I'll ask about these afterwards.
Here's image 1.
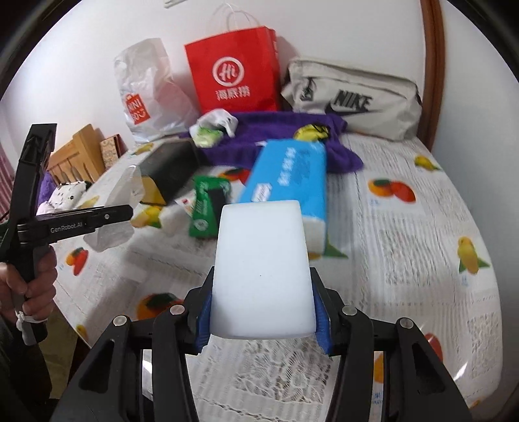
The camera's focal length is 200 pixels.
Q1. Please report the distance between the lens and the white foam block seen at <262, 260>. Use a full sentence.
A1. Measured from the camera, the white foam block seen at <262, 260> is 10.6 cm away.

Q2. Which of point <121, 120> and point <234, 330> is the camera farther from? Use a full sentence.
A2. Of point <121, 120> and point <234, 330>, the more remote from the camera is point <121, 120>.

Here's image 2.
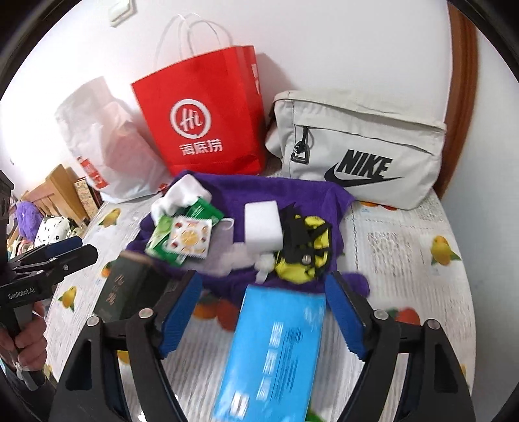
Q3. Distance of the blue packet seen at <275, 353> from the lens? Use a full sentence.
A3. The camera is separated from the blue packet seen at <275, 353> by 15.7 cm.

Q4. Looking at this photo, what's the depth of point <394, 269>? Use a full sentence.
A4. From the look of it, point <394, 269> is 24.8 cm from the camera.

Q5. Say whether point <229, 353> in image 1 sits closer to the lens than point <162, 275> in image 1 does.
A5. Yep.

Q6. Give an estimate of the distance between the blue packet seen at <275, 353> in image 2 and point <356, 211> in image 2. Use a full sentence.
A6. The distance separating the blue packet seen at <275, 353> in image 2 and point <356, 211> in image 2 is roughly 27.2 cm.

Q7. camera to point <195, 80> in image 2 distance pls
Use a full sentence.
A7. The camera sees point <195, 80> in image 2 at a depth of 26.5 cm.

